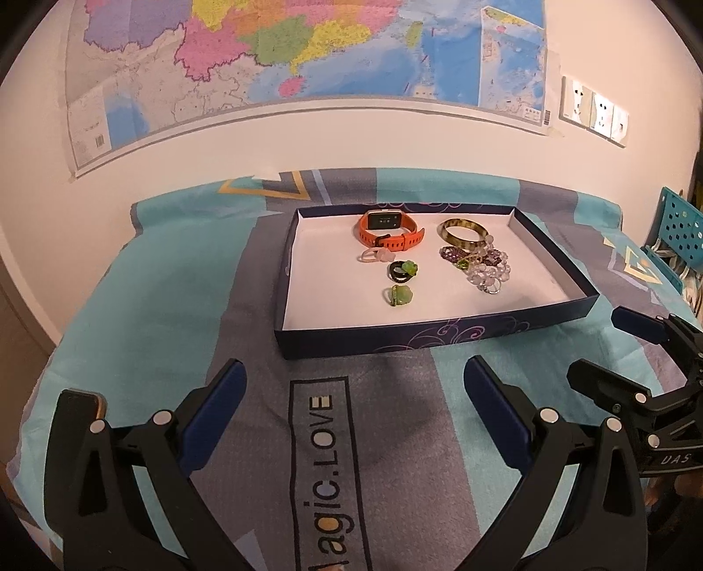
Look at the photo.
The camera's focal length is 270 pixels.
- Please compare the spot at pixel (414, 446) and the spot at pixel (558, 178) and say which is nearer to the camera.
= spot at pixel (414, 446)
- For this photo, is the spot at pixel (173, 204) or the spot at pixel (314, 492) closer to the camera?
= spot at pixel (314, 492)
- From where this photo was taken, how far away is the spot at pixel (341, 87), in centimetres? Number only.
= 30.1
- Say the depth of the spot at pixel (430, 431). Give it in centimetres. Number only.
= 14.4
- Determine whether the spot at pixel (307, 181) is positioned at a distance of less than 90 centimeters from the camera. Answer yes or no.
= Yes.
